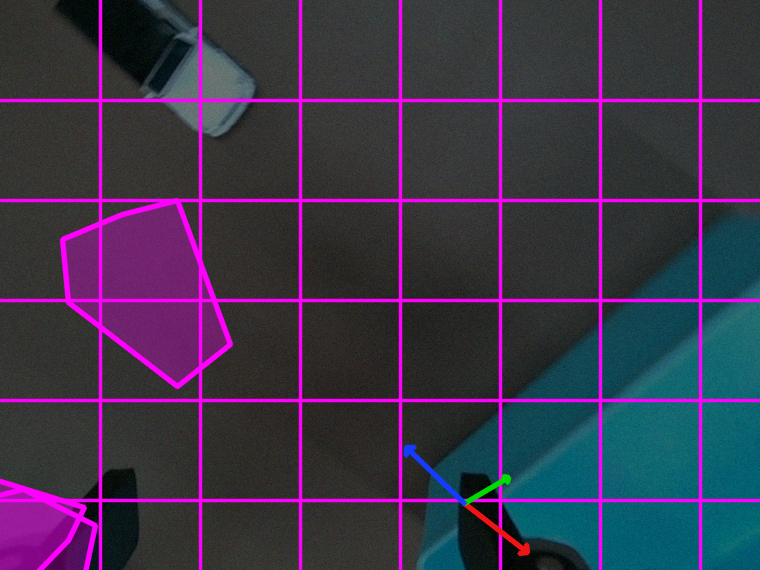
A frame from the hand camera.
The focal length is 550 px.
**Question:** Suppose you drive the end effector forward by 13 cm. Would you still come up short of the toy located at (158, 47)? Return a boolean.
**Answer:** True

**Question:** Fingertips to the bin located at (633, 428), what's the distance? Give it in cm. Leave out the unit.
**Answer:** 35.3

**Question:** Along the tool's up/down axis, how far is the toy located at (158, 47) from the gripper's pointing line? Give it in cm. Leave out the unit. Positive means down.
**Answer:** -18.8

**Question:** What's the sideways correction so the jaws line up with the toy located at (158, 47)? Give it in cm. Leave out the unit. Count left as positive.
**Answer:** 10.1

